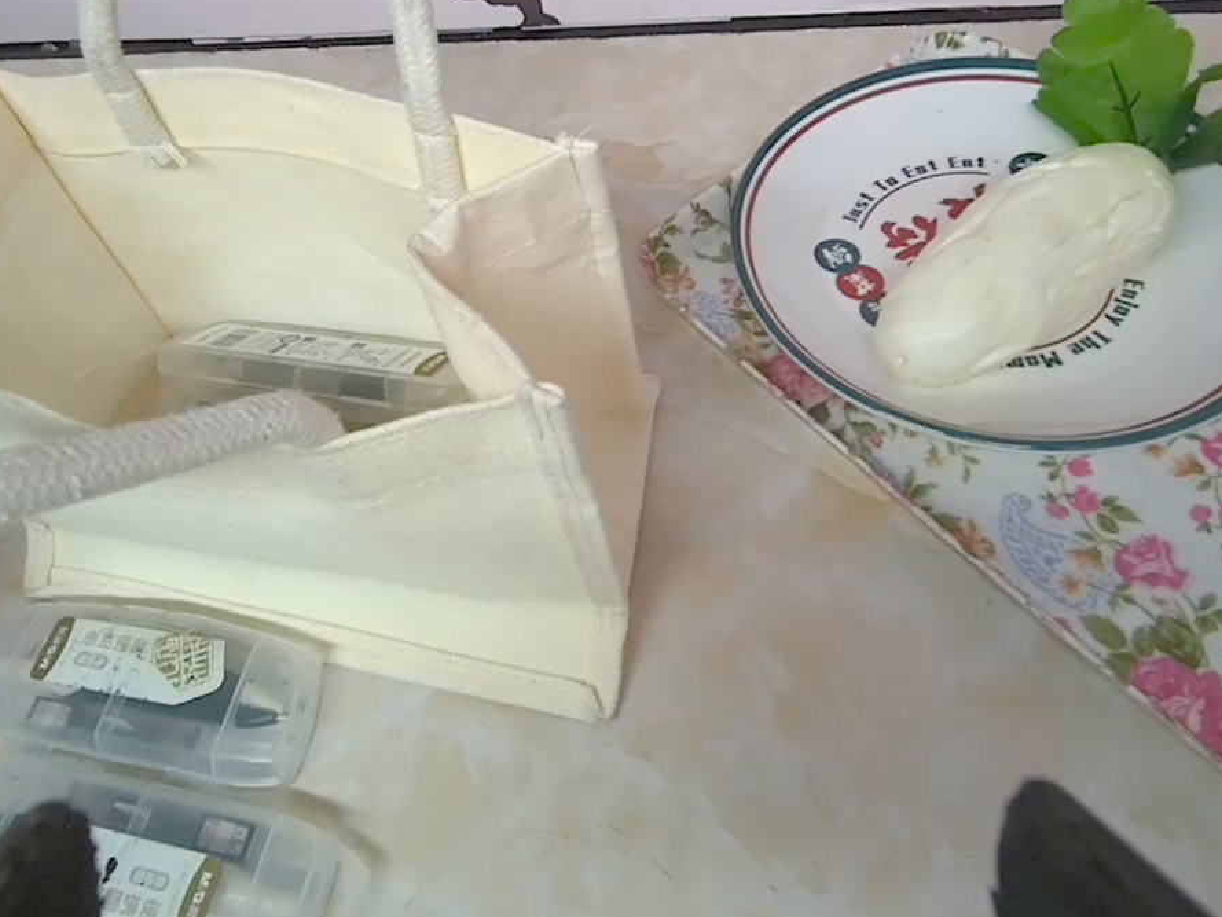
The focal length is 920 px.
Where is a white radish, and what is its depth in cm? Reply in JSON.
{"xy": [1024, 266], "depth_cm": 31.3}
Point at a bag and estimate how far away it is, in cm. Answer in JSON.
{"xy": [117, 208], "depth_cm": 34.3}
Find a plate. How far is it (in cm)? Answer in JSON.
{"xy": [887, 157], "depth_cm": 41.4}
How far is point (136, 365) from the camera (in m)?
0.39
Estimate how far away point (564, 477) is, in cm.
22.7
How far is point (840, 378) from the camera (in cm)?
33.3
